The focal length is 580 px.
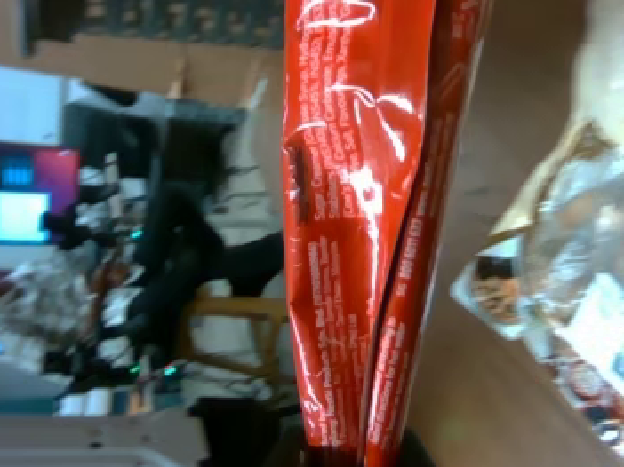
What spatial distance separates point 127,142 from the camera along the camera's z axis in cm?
308.7

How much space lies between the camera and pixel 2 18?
791 millimetres

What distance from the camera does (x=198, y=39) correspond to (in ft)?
1.447

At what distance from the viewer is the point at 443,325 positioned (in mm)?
410

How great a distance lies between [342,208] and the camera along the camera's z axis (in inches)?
3.10

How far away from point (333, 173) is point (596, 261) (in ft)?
0.746

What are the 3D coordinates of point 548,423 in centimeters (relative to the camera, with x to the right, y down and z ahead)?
(13.5, 10.8, 31.5)

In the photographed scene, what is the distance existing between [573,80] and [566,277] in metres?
0.114

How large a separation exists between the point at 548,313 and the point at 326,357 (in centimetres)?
24.0

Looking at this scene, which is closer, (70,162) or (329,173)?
(329,173)

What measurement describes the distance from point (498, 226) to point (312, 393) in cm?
27.5

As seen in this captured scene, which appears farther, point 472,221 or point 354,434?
point 472,221

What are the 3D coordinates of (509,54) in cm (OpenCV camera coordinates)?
(12.7, -11.5, 36.2)

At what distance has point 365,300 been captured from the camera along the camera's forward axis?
0.257ft

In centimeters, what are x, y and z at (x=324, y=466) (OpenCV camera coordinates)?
(0.2, 3.2, 7.9)

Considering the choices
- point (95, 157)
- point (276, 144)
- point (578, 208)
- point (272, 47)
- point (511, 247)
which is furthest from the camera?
point (95, 157)

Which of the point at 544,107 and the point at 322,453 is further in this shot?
the point at 544,107

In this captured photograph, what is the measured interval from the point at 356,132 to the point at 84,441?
0.330 m

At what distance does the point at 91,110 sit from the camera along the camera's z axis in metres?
3.001

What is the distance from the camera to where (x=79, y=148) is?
3.023m

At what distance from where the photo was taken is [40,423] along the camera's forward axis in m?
0.350

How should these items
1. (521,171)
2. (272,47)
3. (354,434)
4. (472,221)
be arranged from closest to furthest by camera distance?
(354,434), (521,171), (472,221), (272,47)

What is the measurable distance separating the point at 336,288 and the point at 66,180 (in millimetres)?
3276
